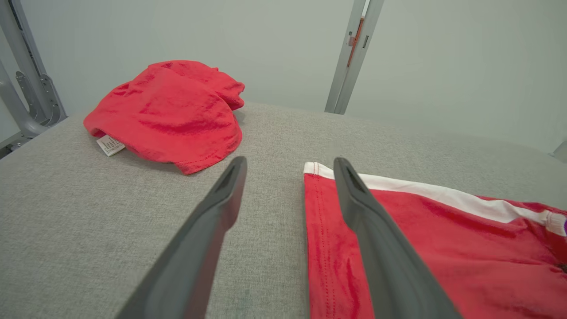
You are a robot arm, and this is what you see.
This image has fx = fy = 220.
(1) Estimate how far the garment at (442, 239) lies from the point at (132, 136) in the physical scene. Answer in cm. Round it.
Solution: Estimated: 34 cm.
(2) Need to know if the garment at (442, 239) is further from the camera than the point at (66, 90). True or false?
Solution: false
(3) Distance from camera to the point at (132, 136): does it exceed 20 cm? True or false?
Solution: true
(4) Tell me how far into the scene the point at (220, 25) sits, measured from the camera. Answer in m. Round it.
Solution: Looks like 0.62 m.
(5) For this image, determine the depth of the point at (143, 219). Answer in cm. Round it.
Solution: About 19 cm from the camera.
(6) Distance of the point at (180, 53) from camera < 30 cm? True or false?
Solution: false
